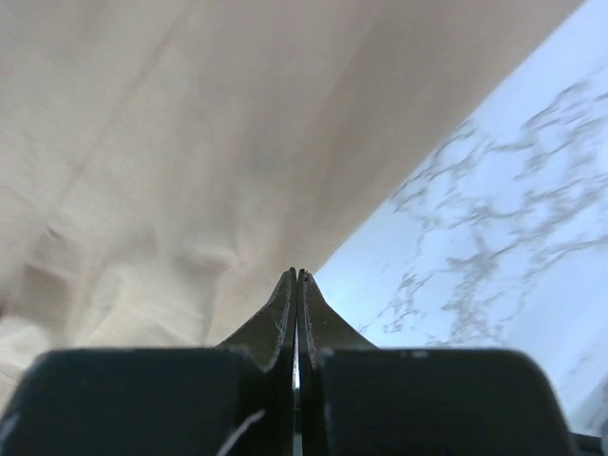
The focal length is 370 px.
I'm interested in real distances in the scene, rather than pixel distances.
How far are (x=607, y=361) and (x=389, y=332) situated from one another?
0.618 ft

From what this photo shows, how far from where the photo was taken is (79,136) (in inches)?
5.83

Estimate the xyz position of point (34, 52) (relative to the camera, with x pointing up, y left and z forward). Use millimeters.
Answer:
(64, 97, 133)

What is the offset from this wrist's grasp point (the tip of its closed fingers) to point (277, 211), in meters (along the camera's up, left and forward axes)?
(0.029, 0.010, 0.028)

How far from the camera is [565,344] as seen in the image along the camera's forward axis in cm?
26.0

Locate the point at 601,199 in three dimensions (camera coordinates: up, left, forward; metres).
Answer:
(0.017, -0.169, 0.208)

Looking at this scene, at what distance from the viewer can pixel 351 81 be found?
0.514 feet

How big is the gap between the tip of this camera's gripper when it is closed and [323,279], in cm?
5.2

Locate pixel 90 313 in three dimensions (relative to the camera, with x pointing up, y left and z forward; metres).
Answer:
(-0.042, 0.105, 0.183)

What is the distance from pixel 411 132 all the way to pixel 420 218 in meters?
0.046

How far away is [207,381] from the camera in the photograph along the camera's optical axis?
33 mm

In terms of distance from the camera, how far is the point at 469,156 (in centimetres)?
18.2

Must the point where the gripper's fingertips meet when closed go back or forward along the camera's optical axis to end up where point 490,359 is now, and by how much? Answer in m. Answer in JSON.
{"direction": "back", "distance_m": 0.115}

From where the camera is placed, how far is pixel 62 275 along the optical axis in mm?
172

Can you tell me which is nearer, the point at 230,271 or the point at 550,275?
the point at 230,271

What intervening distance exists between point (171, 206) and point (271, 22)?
88 mm

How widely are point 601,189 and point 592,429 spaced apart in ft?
0.789

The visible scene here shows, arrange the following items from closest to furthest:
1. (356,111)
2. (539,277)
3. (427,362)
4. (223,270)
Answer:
(427,362), (356,111), (223,270), (539,277)

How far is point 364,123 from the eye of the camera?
0.166 metres

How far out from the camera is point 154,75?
14.3cm

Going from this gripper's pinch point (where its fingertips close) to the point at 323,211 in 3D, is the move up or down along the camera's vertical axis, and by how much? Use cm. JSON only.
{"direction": "up", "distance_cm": 2.9}

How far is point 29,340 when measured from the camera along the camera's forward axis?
0.590 ft

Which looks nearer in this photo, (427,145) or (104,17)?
(104,17)

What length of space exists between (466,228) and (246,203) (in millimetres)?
119

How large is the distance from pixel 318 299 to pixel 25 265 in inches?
5.55

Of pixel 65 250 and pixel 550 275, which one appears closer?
pixel 65 250

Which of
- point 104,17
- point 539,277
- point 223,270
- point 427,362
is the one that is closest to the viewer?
point 427,362
